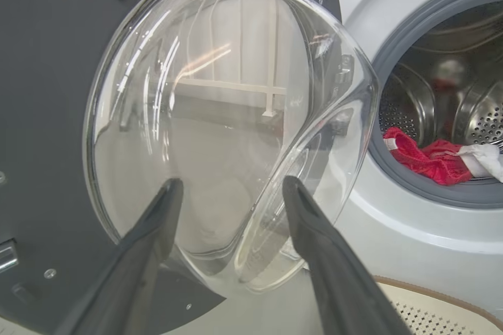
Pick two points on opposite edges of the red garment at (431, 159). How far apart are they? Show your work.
Physical span ≈ 14.3 cm
Edges: (388, 147), (467, 169)
Span in the image = sqrt((467 - 388)^2 + (169 - 147)^2) = 82 px
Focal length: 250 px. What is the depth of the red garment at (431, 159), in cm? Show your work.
Distance = focal length * physical span / span in the image = 250 * 14.3 / 82 = 43.6 cm
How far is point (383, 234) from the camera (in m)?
0.49
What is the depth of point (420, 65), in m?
0.64
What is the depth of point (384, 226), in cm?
48.1
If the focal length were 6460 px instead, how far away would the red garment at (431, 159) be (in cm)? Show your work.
Distance = focal length * physical span / span in the image = 6460 * 14.3 / 82 = 1126.6 cm
